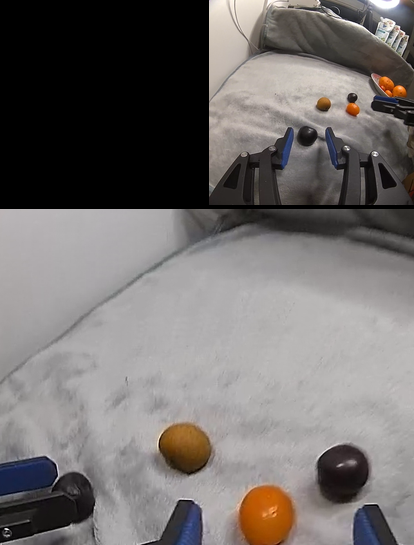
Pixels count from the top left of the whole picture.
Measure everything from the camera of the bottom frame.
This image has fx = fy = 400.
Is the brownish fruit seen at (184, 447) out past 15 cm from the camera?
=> Yes
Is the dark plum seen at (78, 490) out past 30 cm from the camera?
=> No
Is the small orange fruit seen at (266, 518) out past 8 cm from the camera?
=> Yes
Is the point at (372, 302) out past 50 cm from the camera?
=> No
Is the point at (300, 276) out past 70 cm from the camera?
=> No
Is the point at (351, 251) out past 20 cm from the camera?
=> Yes
